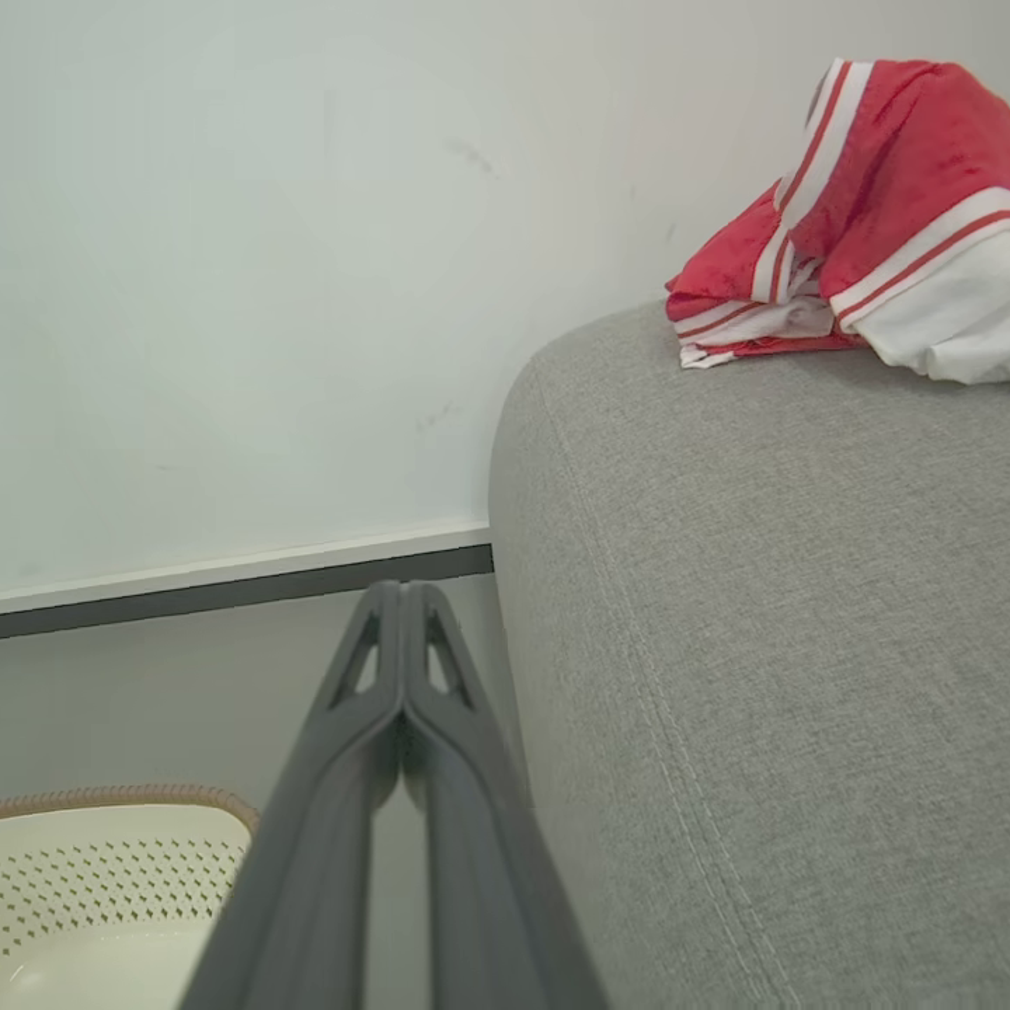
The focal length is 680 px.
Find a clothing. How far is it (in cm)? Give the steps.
Location: (904, 239)
Endpoints: (918, 373), (948, 63)
Size in pixels = √((948 - 918)² + (373 - 63)²) = 311 px
Physical size ≈ 12.2 cm
Depth = focal length · physical size / size in pixels = 680 · 12.2 / 311 = 26.7 cm
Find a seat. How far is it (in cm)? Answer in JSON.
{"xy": [891, 675], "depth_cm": 20.4}
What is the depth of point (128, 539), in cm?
78.9
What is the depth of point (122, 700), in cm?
76.3
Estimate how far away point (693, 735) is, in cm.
22.6
